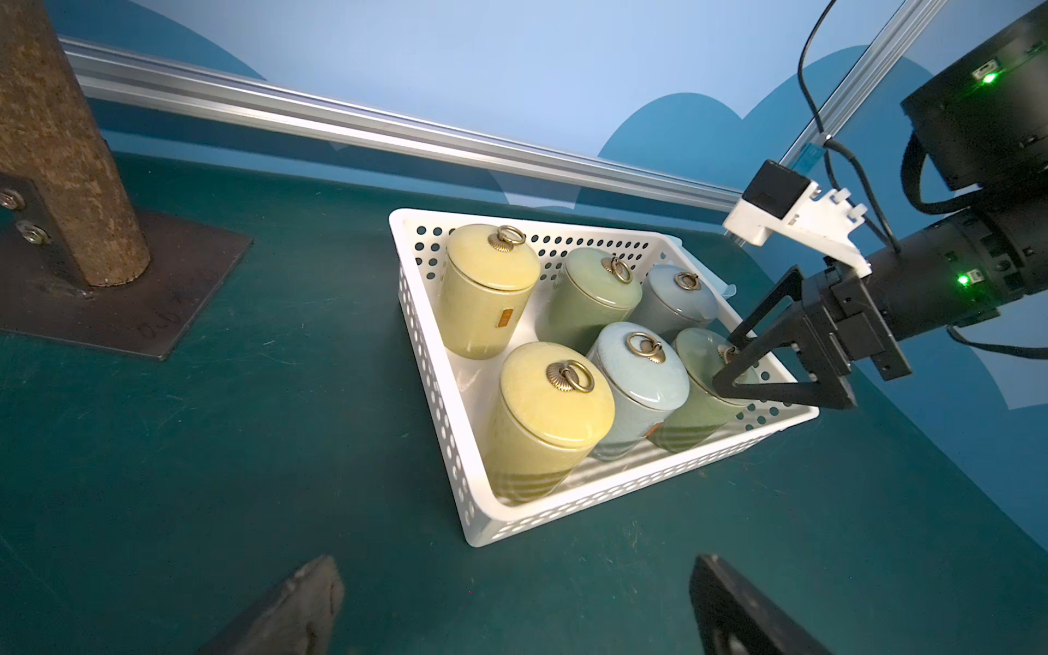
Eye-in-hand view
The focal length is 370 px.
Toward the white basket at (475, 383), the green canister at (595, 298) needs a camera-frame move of 10.3 centimeters to the left, 6.8 centimeters down and 0.0 centimeters back.
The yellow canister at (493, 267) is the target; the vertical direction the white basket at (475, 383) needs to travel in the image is up.
